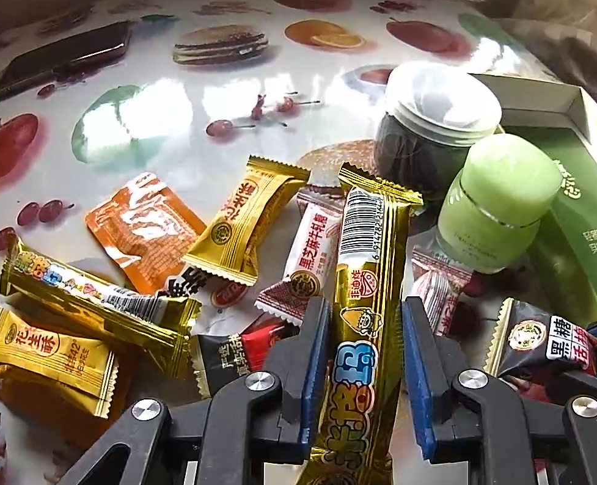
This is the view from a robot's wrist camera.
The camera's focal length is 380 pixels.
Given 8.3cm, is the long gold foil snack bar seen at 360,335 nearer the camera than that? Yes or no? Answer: no
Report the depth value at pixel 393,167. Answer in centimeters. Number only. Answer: 22.1
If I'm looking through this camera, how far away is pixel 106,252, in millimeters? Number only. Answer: 195
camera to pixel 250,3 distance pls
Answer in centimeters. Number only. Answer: 37.6
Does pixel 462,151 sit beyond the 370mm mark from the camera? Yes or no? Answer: no
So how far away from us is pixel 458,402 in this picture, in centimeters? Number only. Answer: 7.4
